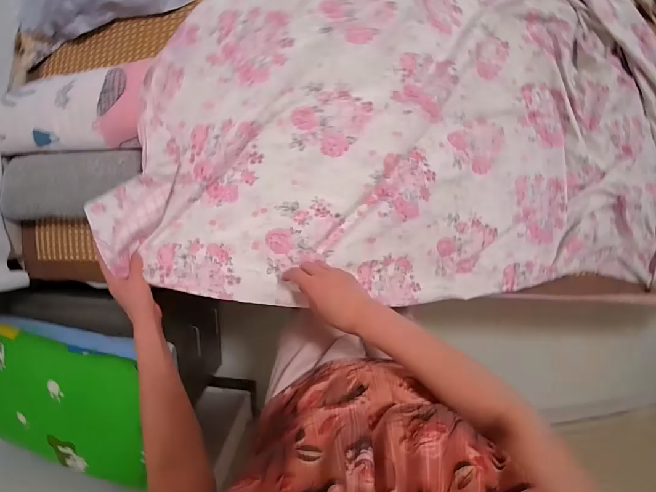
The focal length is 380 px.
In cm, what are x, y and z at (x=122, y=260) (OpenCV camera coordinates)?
(-30.0, 1.7, 49.6)

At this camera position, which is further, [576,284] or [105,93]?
[576,284]

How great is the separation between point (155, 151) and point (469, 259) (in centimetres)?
57.7

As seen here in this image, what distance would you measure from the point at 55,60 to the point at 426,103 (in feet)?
2.73

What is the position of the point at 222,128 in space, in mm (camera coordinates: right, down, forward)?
(-161, -183, 551)

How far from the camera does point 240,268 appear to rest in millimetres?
544

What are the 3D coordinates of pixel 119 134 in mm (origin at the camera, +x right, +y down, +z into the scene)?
(-369, -206, 584)

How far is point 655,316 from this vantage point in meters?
1.18

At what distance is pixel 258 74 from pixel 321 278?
1.109ft

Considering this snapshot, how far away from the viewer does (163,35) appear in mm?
649

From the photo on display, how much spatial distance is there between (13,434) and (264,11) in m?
1.01

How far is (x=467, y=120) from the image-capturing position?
0.66m

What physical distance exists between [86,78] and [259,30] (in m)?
0.34

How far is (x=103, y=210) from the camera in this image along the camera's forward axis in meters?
0.48

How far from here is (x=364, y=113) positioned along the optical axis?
59.2cm

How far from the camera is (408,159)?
2.085ft

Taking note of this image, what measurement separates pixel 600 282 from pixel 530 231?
237mm

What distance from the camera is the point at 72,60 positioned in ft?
2.15

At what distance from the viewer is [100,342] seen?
0.62m
